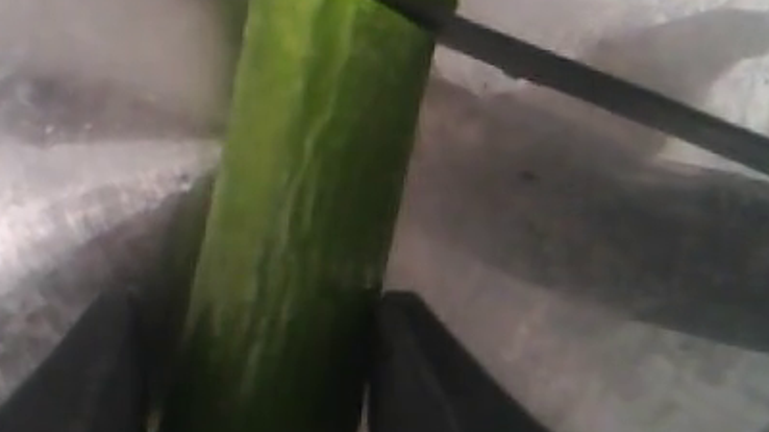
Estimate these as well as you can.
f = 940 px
- Looking at the image, is the knife blade at (575, 75) situated on the gripper's left or right? Tell me briefly.
- Right, I think.
- Need the vertical delta between the gripper's pointing axis and the knife blade at (575, 75) in tool coordinates. Round it. Answer in a sentence.
- Shift 3 centimeters up to line up.
- What is the remaining forward travel for the fingers to reach the knife blade at (575, 75)? Round it. Tell me briefly.
- About 3 centimeters.
